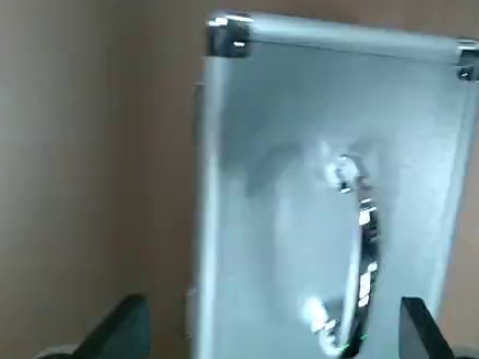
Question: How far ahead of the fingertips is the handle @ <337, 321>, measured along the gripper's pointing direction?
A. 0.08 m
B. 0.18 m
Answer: A

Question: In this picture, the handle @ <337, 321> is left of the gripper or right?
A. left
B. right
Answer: B

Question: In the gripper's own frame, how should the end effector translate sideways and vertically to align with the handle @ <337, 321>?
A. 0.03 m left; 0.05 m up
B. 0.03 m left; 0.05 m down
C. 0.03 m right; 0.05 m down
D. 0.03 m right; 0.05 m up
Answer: C

